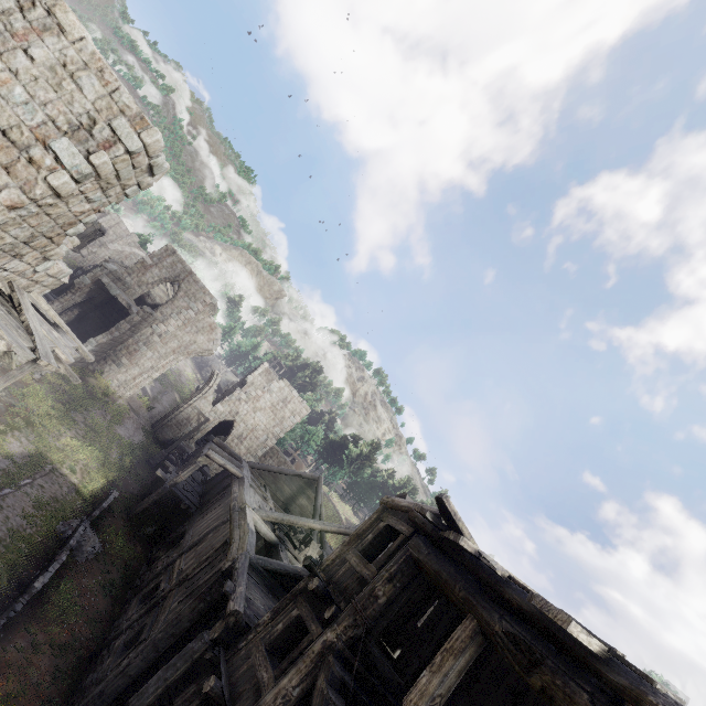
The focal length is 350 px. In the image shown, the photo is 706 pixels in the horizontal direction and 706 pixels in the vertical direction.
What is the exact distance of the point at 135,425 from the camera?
26.6 m

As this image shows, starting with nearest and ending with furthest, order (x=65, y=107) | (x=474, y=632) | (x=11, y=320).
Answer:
(x=474, y=632) < (x=65, y=107) < (x=11, y=320)

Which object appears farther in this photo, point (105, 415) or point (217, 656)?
point (105, 415)

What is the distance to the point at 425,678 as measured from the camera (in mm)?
5289

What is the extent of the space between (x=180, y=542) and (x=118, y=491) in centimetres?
575

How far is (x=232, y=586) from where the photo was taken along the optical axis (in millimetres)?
9875

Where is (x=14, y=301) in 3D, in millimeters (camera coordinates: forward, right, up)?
(8945, -8568, 1300)

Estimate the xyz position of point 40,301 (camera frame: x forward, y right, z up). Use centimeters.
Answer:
(1095, -970, 159)

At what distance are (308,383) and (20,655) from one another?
69289mm

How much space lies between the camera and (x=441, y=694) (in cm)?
514

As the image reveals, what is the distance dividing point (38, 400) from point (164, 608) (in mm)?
13928

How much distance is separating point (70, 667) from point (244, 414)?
21324mm

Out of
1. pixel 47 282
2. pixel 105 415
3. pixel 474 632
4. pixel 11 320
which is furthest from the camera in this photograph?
pixel 105 415

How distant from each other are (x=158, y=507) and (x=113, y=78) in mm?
21847

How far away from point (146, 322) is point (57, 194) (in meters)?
21.8

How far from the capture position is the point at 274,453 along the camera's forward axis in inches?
1319

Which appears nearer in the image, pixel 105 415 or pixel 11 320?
pixel 11 320

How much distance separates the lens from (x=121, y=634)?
1167 centimetres

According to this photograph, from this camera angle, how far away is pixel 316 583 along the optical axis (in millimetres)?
8266

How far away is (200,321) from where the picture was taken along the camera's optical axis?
30.5 meters

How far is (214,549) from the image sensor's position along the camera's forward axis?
42.7 feet

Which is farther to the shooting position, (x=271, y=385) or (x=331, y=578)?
(x=271, y=385)

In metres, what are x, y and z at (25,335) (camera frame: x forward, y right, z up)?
(8.22, -7.62, 0.40)
